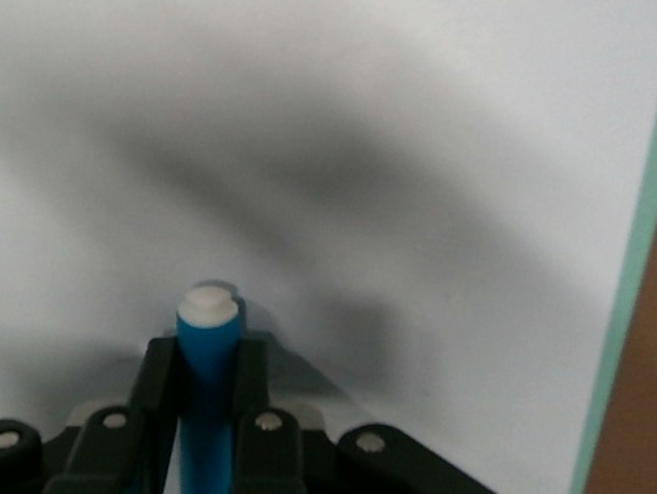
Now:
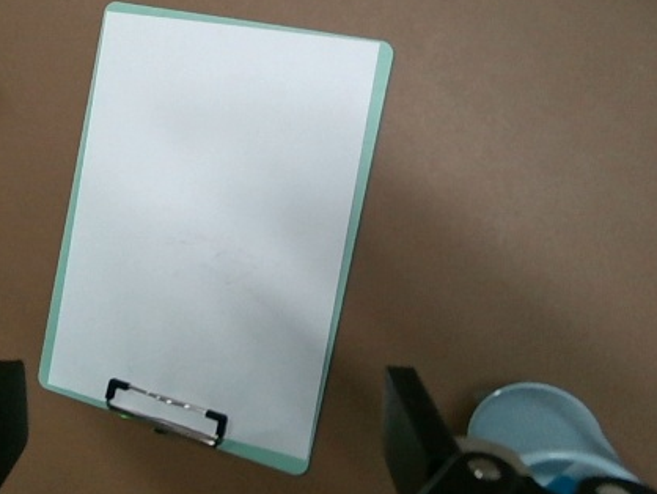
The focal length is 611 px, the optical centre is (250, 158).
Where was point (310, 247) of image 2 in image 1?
[507, 353]
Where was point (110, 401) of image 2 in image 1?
out of view
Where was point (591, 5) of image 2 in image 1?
out of view
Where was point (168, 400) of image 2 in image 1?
out of view
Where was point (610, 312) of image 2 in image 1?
out of view
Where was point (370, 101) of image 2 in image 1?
out of view
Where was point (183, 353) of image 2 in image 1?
out of view
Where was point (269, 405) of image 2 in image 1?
out of view
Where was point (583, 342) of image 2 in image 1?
out of view
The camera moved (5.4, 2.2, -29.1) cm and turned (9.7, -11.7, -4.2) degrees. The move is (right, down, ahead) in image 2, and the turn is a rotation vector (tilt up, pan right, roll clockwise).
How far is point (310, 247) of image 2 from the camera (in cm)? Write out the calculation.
In image 1: (507, 353)
Lens distortion: small
With the camera's turn undone = (507, 353) rotated by (-9.7, 11.7, 4.2) degrees = (677, 536)
Parallax in x = 677 - 310 = 367 px
Pixels from centre = 677 - 250 = 427 px
Depth = (focal length · move right - pixels from centre · move ahead) / parallax = (611 · 5.4 - 427 · (-29.1)) / 367 = (3299.4 - (-12425.7)) / 367 = 15725.1 / 367 = 42.8 cm
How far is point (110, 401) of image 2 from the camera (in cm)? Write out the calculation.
In image 1: out of view, so can't triangulate
Depth by eye ≈ 46.0 cm
